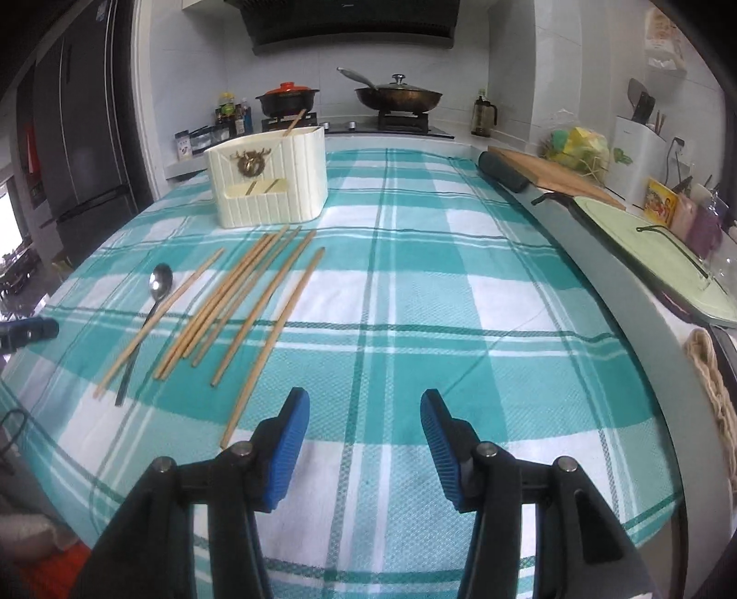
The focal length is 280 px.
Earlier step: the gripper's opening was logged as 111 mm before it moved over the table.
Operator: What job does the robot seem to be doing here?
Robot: Putting chopsticks and a spoon into a holder
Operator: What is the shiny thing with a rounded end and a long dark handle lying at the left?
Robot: It is a metal spoon.
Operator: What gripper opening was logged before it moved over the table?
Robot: 111 mm
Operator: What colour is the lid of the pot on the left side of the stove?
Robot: Orange-red
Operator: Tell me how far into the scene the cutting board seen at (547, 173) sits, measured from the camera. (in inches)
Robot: I'd say 15.1 inches.
